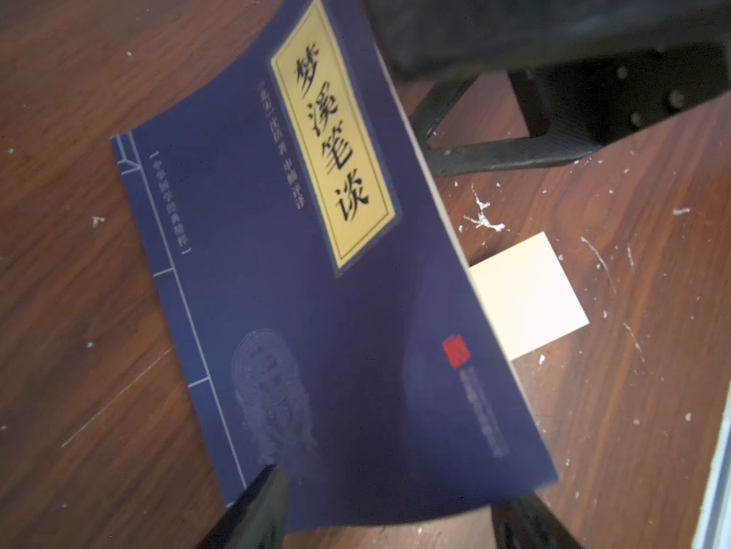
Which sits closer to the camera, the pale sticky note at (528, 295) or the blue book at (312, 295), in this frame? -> the blue book
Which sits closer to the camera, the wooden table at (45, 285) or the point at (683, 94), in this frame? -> the point at (683, 94)
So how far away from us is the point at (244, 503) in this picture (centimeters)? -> About 8.0 centimeters from the camera.
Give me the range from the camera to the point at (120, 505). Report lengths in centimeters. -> The depth is 12.8 centimeters.
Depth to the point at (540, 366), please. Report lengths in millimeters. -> I'd estimate 167 millimeters.
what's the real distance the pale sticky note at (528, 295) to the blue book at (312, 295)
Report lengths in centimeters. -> Around 12.9 centimeters.
